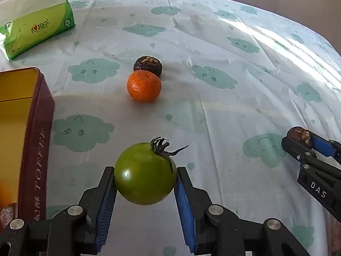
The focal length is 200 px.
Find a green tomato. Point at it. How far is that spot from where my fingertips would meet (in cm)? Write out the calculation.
Where the fingertips would meet: at (145, 173), depth ≈ 13.1 cm
Green tomato: at (145, 177), depth ≈ 9.7 cm
Forward = object depth − fingertip depth = 9.7 − 13.1 = -3.4 cm
Right of the fingertips ≈ 0.0 cm
Down from the fingertips ≈ -0.7 cm
Distance = √(forward² + right² + down²) = √((-3.4)² + 0.0² + (-0.7)²) = 3.5 cm
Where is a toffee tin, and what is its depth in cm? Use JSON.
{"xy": [36, 135], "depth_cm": 15.3}
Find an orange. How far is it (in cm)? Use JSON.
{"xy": [144, 86], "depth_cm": 20.5}
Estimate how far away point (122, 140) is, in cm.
19.8
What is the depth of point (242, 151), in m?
0.20
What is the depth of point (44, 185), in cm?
15.8
